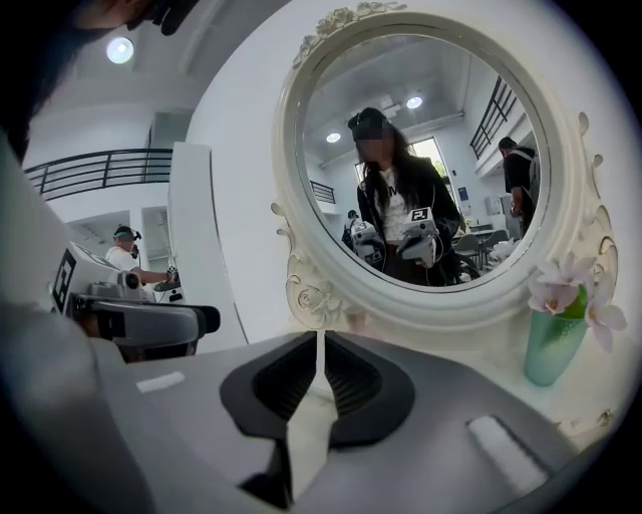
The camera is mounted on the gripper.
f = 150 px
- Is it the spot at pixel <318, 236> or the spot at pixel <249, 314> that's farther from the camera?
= spot at pixel <249, 314>
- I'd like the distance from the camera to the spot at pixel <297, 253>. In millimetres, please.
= 315
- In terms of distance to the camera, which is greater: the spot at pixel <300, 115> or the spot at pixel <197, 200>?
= spot at pixel <197, 200>
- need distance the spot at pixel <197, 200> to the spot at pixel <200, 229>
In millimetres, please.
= 180
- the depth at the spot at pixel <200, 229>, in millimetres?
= 718
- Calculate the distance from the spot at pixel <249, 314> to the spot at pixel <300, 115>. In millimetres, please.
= 797
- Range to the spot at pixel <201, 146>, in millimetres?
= 709
